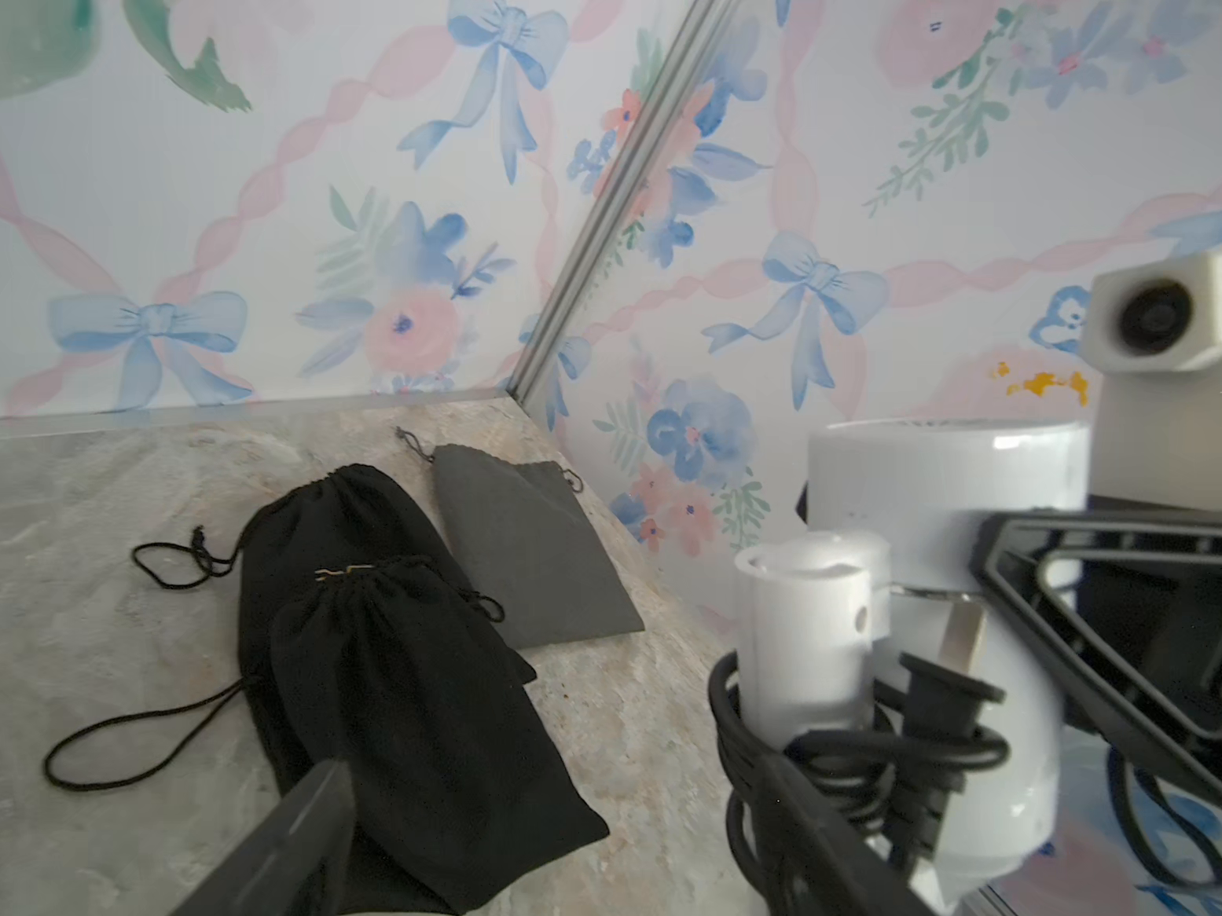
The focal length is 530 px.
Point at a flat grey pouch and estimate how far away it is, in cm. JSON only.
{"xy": [530, 555], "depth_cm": 56.4}
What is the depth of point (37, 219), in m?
0.366
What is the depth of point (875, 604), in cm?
13.3
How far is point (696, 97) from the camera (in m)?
0.656
